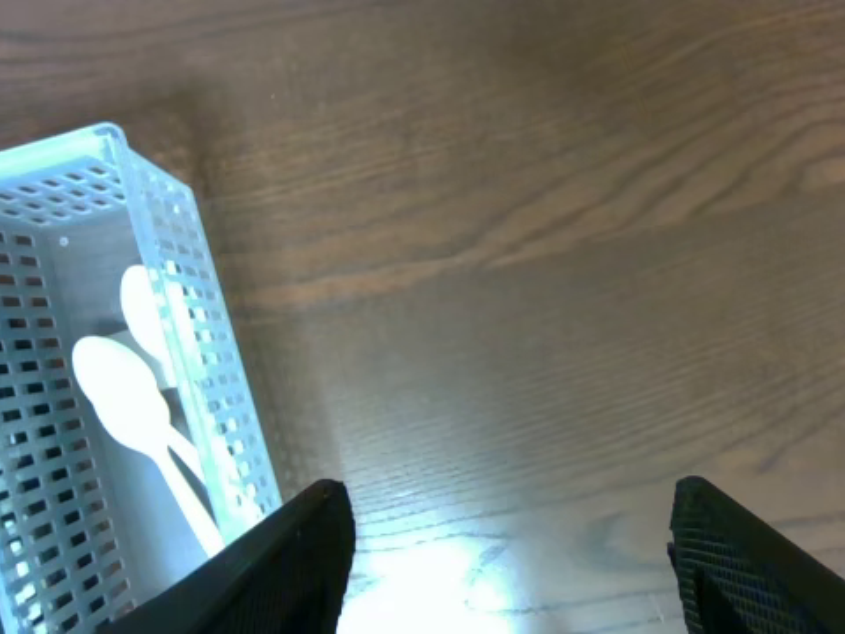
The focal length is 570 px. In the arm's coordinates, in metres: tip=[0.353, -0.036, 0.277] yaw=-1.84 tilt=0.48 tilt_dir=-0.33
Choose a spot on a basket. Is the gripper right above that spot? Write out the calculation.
Basket: at (67, 212)
Going straight down, the gripper lands at: (489, 390)
Offset right in the picture ≈ -0.269 m
Offset up in the picture ≈ 0.114 m
Picture right, in the arm's axes = (cos(yaw), sin(yaw)) = (cos(-1.84), sin(-1.84)) = (-0.266, -0.964)
Picture up, in the arm's axes = (-sin(yaw), cos(yaw)) = (0.964, -0.266)
Move = offset right × picture right + offset up × picture up = -0.269 × (-0.266, -0.964) + 0.114 × (0.964, -0.266) = (0.181, 0.229) m
New position = tip + move = (0.353, -0.036) + (0.181, 0.229) = (0.534, 0.193) m
Distance to move = √(0.181² + 0.229²) = 0.292 m
Lined up (within 0.02 m)? 0.292 ≥ 0.02, so no
